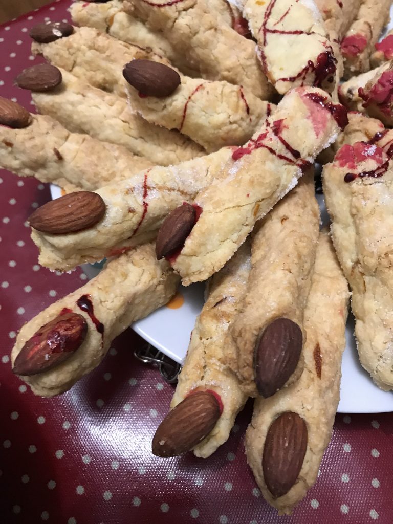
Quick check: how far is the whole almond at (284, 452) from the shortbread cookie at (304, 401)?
around 17 millimeters
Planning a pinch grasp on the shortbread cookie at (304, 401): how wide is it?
around 22 millimeters
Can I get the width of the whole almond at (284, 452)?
around 11 millimeters
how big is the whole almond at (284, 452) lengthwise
around 23 millimeters
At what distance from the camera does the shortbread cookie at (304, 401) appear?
around 167 millimeters
